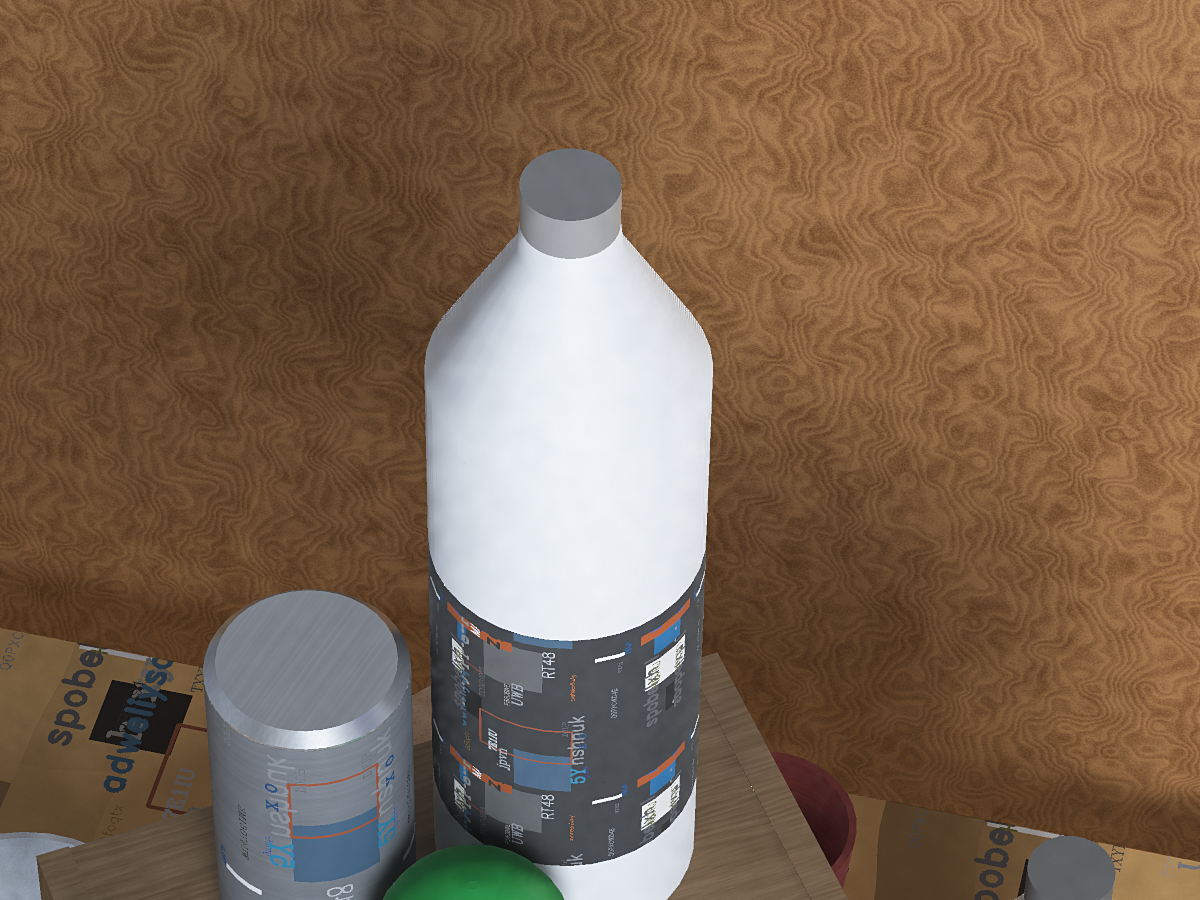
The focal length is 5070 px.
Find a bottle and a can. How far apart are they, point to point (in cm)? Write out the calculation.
Bottle: pixel (568, 547), depth: about 153.9 cm
Can: pixel (310, 749), depth: about 158.9 cm
Gap across the image: about 10.4 cm
Depth gap = 158.9 - 153.9 = 5.0 cm
Straight-line distance = sqrt(gap across the image^2 + depth gap^2) = sqrt(10.4^2 + 5.0^2) = 11.5 cm
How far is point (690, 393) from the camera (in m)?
1.527
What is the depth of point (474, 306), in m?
1.520
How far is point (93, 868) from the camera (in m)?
1.704
